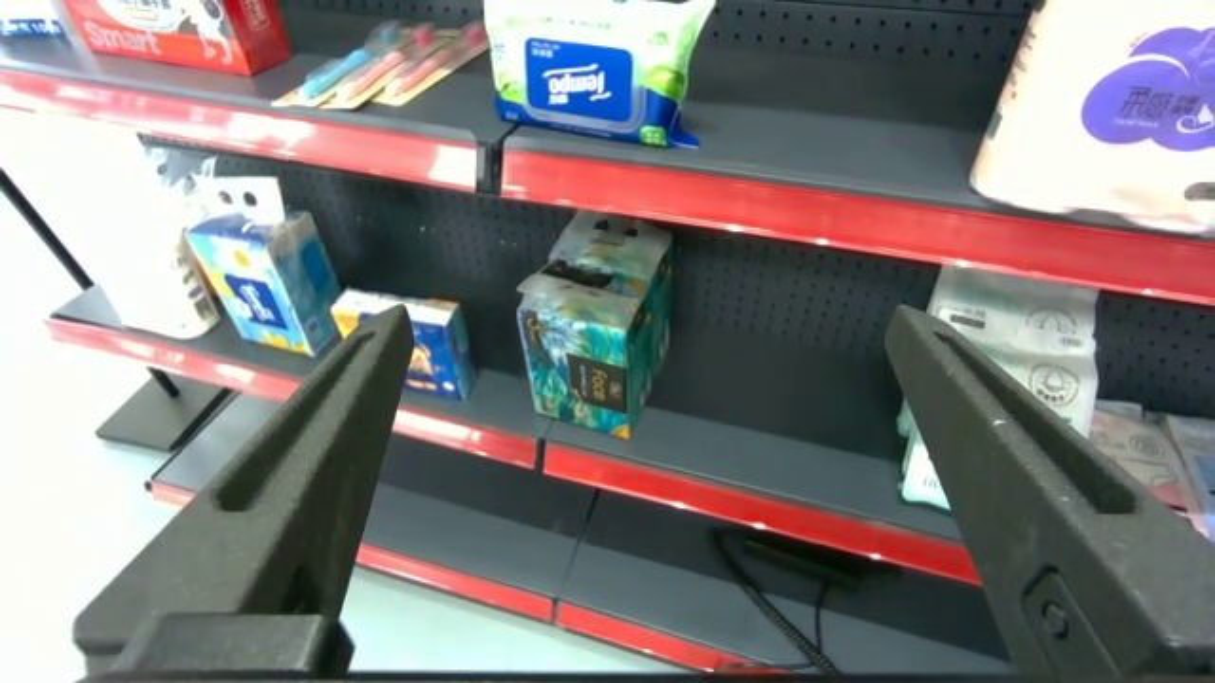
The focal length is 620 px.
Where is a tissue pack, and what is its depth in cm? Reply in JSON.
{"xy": [262, 258], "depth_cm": 74.0}
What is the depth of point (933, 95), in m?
0.58
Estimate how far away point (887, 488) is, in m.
0.71
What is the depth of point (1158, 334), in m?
0.73
